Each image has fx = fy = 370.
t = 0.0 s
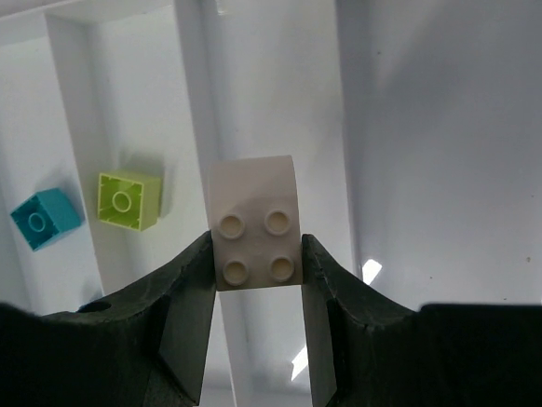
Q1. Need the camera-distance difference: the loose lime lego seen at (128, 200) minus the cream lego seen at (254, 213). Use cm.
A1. 9.0 centimeters

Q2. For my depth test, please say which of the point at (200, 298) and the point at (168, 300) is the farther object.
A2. the point at (200, 298)

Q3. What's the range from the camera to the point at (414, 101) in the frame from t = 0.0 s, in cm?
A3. 19.2 centimeters

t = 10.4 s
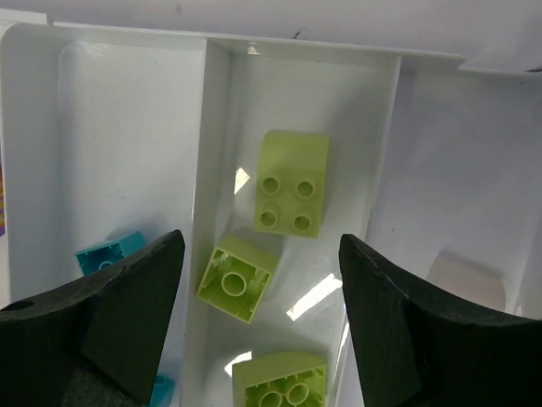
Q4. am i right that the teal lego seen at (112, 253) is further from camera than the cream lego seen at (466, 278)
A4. yes

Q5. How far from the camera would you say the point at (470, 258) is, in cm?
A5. 17.4 centimeters

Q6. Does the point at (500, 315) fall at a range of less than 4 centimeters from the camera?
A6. no

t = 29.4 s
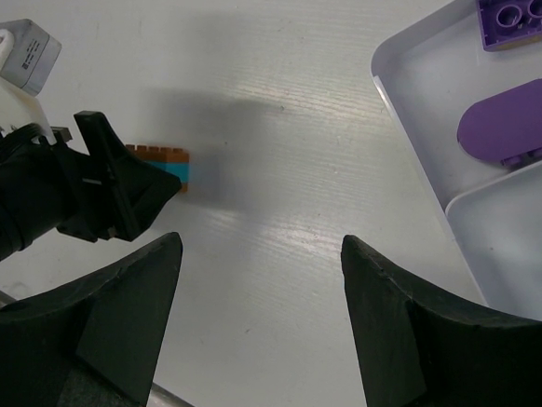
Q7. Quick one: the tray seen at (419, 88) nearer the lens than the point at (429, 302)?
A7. no

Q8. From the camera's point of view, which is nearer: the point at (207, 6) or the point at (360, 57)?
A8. the point at (360, 57)

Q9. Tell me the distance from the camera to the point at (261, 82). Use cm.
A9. 31.4 centimeters

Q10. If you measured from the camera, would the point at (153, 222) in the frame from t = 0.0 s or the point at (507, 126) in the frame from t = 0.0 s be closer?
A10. the point at (507, 126) in the frame from t = 0.0 s

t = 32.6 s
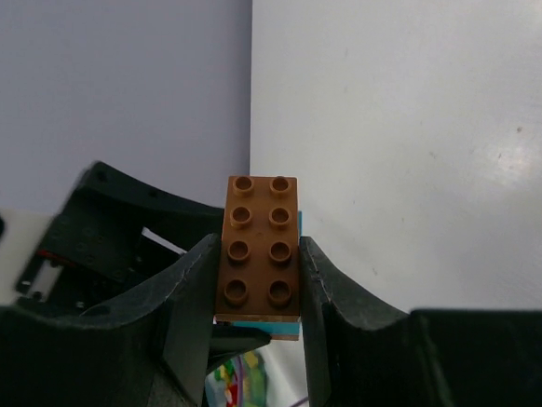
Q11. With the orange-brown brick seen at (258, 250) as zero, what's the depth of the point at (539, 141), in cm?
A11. 8.9 centimeters

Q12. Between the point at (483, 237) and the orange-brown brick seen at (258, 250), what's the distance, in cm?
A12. 22.0 centimeters

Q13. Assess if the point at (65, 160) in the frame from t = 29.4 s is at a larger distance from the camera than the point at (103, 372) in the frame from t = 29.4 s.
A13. yes

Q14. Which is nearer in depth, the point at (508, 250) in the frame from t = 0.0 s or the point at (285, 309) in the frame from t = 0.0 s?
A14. the point at (508, 250) in the frame from t = 0.0 s

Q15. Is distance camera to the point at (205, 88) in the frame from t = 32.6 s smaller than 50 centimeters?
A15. no

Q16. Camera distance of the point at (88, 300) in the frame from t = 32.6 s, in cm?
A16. 21.5 centimeters

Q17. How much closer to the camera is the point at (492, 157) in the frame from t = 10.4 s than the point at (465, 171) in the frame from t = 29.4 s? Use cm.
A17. 8.6 centimeters

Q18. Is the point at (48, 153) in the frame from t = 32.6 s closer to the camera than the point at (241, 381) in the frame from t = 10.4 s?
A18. no

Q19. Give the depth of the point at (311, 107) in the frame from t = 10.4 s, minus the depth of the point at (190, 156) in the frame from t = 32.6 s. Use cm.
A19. -56.4 centimeters

